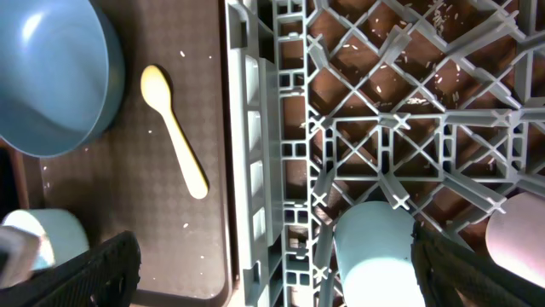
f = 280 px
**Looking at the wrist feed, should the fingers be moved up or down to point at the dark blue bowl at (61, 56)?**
Up.

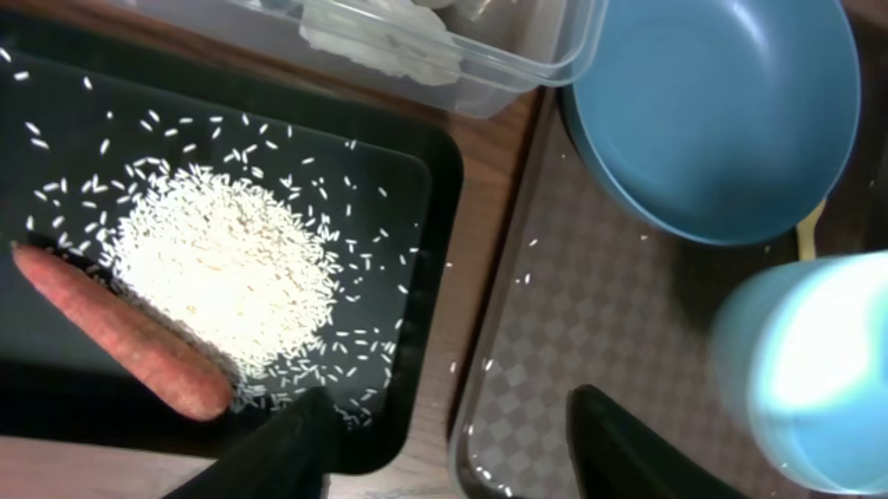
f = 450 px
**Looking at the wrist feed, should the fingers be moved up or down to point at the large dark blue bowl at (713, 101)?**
Up.

